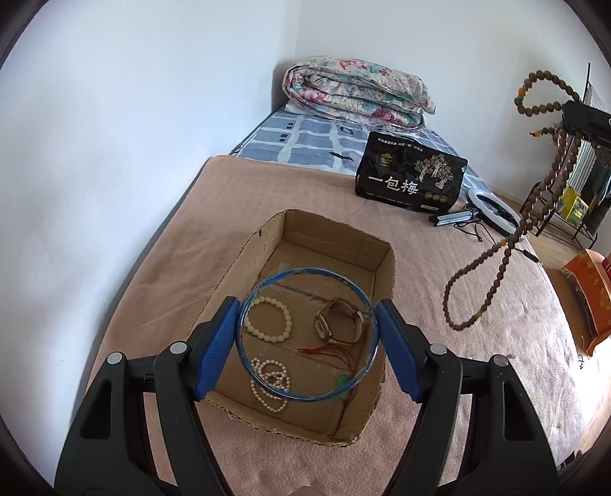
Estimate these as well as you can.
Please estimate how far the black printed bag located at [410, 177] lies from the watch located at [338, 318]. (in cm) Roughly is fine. 34 centimeters
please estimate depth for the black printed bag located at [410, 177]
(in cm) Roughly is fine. 45 centimeters
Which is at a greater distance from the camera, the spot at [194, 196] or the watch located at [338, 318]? the spot at [194, 196]
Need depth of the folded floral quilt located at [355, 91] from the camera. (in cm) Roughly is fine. 92 centimeters
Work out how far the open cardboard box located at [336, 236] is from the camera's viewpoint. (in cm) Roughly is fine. 34 centimeters
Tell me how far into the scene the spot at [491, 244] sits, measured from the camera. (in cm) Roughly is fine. 46 centimeters
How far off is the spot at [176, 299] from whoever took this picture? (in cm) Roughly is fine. 27 centimeters
